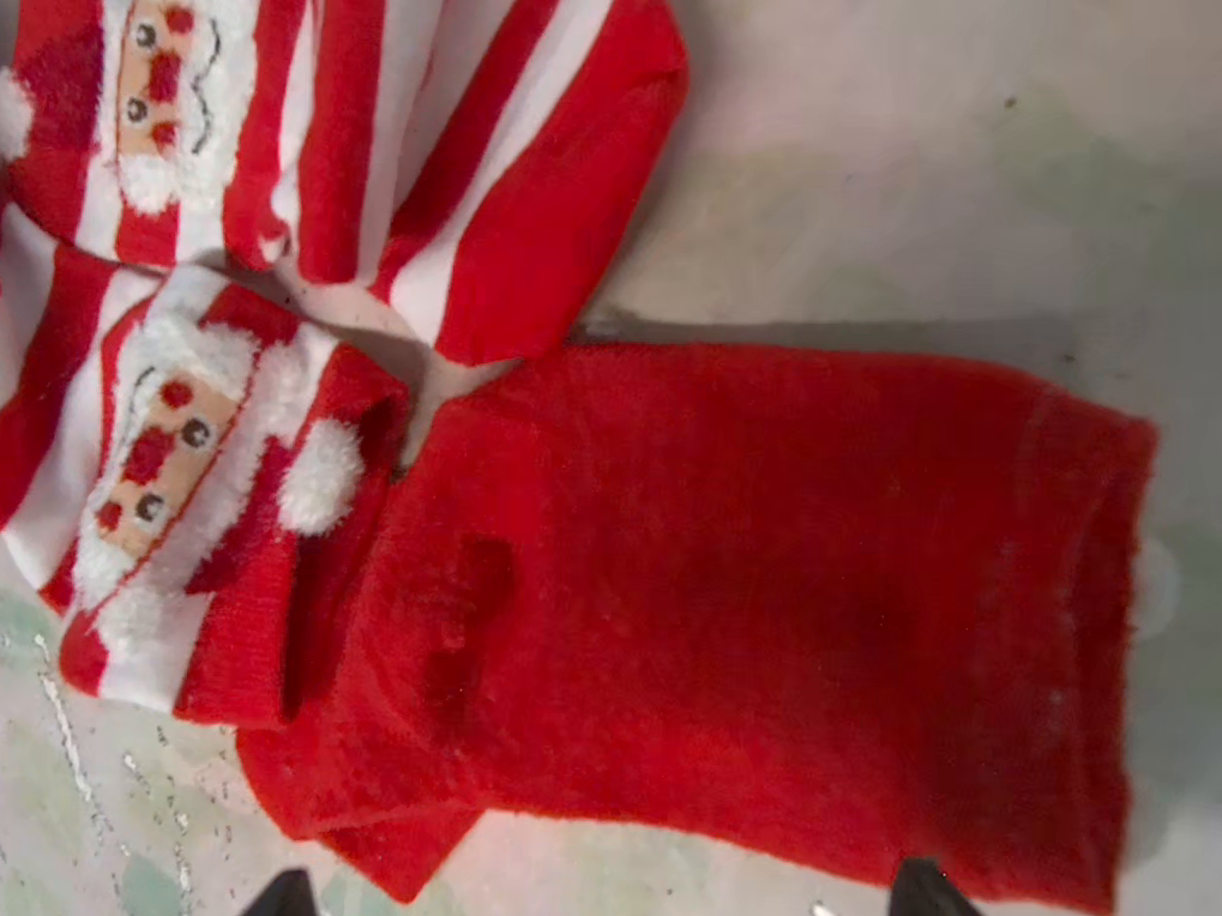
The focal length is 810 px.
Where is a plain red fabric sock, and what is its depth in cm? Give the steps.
Pixel: (744, 592)
Edges: (347, 617), (1127, 634)
Apparent span = sqrt((1127 - 347)^2 + (634 - 617)^2) = 780 px
Real span ≈ 12.7 cm
Distance from the camera = focal length * real span / apparent span = 810 * 12.7 / 780 = 13.2 cm
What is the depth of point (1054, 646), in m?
0.12
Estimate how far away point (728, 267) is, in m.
0.16
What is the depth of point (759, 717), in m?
0.13
